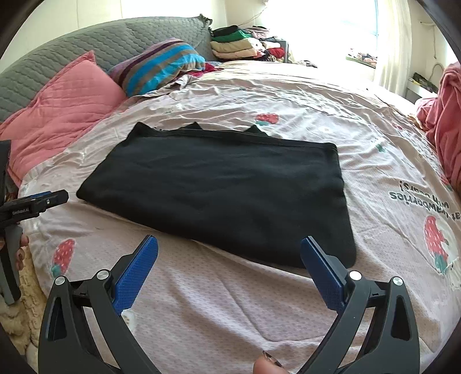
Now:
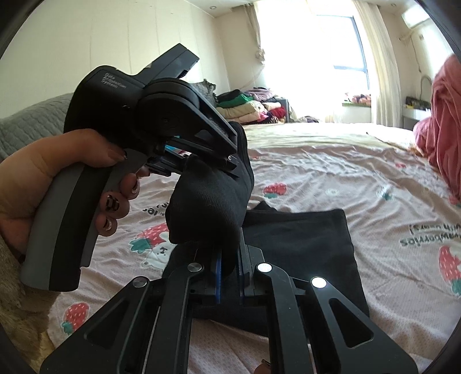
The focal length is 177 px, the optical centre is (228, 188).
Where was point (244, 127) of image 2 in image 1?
[239, 62]
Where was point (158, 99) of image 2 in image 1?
moved
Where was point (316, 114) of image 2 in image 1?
[316, 60]
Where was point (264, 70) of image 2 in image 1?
[265, 10]
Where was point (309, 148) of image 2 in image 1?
[305, 87]
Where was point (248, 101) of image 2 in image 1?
[245, 38]
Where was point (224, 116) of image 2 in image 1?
[219, 50]
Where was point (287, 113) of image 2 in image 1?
[286, 54]
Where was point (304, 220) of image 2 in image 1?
[295, 147]
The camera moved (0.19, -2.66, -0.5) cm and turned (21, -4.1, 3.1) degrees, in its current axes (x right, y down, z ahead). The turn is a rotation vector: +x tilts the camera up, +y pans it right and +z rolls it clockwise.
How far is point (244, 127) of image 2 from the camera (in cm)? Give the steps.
Same point in image 1: (239, 62)
Lens distortion: too large to triangulate
Estimated depth ~ 162.6 cm
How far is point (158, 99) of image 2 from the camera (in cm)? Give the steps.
Same point in image 1: it moved, so can't triangulate
Estimated depth ~ 7.8 cm
